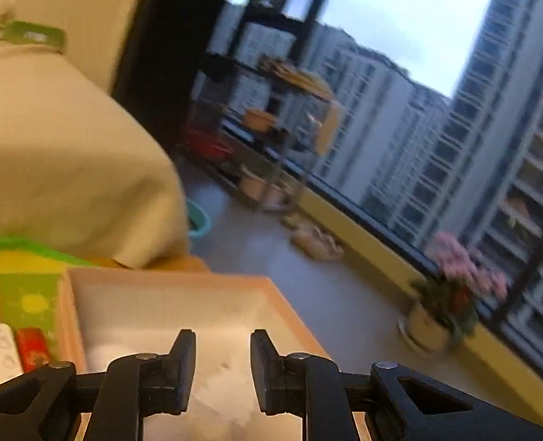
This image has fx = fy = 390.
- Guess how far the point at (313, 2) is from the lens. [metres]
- 2.443m
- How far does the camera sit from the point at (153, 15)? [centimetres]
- 66.2cm
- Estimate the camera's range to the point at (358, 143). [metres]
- 2.479m
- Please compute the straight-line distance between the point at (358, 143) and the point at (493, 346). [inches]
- 58.0in
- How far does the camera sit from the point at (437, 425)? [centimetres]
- 6.5cm
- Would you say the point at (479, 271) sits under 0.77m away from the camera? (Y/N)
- N
